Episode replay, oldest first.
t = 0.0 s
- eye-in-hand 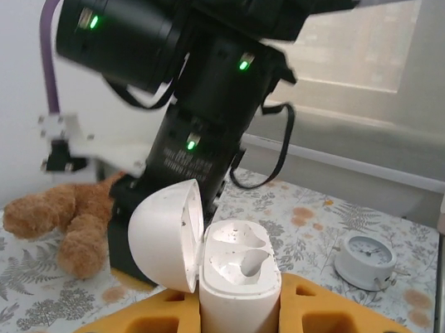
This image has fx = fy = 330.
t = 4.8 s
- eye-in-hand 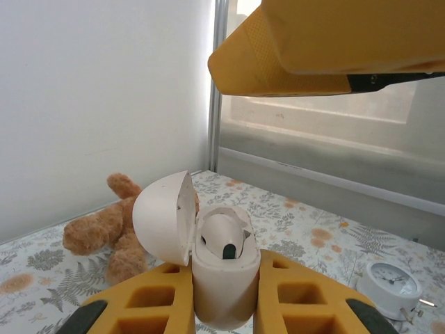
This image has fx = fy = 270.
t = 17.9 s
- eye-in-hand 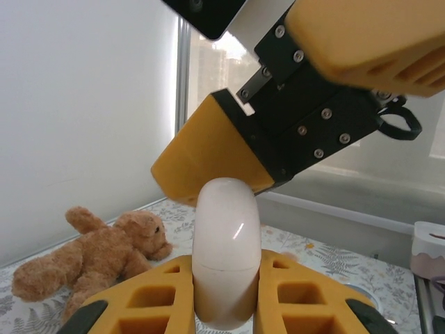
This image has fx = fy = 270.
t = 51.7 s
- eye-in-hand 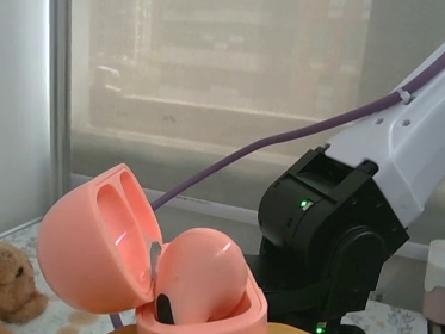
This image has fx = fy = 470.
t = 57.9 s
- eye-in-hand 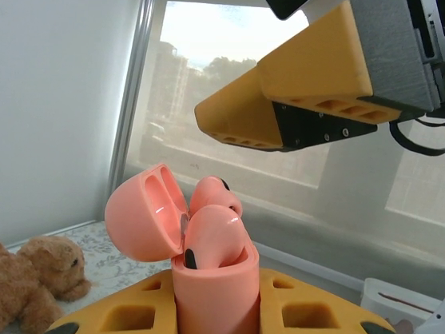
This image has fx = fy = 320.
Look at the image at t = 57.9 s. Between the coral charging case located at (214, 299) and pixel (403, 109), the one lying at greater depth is pixel (403, 109).
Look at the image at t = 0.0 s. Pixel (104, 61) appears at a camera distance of 18.3 cm.
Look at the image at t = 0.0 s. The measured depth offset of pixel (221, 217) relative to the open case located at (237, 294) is 57.0 cm.
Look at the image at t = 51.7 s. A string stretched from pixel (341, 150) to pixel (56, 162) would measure 77.5 cm.
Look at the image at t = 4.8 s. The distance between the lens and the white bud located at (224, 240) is 7.9 cm.
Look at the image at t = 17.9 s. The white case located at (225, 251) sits 7.3 cm from the camera.
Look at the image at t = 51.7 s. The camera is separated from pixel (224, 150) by 91.2 cm.
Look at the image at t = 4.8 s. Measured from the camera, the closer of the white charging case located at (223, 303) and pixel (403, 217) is the white charging case located at (223, 303).
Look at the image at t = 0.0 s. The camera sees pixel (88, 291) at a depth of 43.9 cm.
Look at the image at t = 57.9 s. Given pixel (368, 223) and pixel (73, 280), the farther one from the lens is pixel (368, 223).
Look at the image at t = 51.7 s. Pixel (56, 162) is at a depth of 96.2 cm.
